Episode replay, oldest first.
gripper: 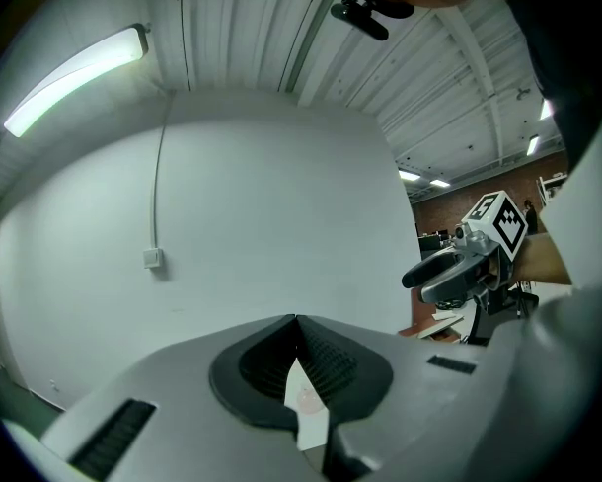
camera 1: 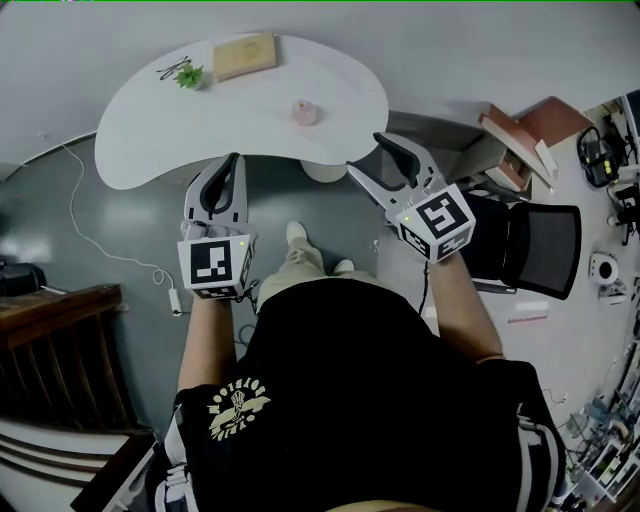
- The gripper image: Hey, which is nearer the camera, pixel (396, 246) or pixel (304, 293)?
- pixel (304, 293)
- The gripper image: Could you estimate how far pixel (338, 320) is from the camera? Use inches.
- 32.7 inches
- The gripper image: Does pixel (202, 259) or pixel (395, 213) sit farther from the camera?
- pixel (395, 213)
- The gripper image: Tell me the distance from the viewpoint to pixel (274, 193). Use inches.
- 31.5 inches
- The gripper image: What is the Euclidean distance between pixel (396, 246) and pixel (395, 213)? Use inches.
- 11.0 inches
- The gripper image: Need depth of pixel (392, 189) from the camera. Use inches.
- 46.3 inches
